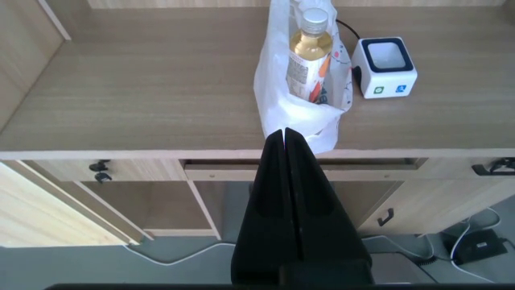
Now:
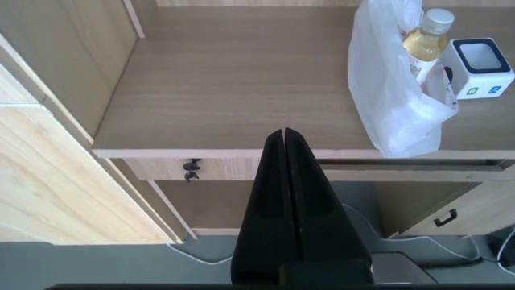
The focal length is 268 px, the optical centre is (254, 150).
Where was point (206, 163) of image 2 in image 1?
[116, 164]
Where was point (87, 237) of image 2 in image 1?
[39, 239]
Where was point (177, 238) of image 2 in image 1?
[130, 239]
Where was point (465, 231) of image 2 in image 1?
[415, 230]
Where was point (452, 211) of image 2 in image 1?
[390, 210]
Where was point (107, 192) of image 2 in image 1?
[32, 193]
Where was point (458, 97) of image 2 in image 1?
[366, 96]
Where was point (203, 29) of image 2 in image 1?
[131, 31]
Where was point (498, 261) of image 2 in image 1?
[451, 259]
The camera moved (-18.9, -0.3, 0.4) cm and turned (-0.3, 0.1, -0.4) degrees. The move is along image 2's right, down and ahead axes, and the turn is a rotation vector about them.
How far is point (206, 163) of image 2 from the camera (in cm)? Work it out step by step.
In image 1: (116, 164)
Lens distortion: small
Without the rotation = (116, 164) rotated by (0.3, -0.1, 0.4) degrees = (115, 162)
Disparity in x = 115 − 206 = -91 px
Pixels from centre = 115 − 254 = -139 px
Depth = (focal length × move right − pixels from centre × move ahead) ÷ disparity = (268 × (-18.9) − (-139) × 0.4) ÷ (-91) = (-5065.2 − (-55.6)) ÷ (-91) = -5009.6 ÷ (-91) = 55.1 cm
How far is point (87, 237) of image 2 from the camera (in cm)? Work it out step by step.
In image 1: (39, 239)
Lens distortion: small
Without the rotation = (39, 239) rotated by (0.3, -0.1, 0.4) degrees = (38, 236)
Disparity in x = 38 − 87 = -49 px
Pixels from centre = 38 − 254 = -216 px
Depth = (focal length × move right − pixels from centre × move ahead) ÷ disparity = (268 × (-18.9) − (-216) × 0.4) ÷ (-49) = (-5065.2 − (-86.4)) ÷ (-49) = -4978.8 ÷ (-49) = 101.6 cm
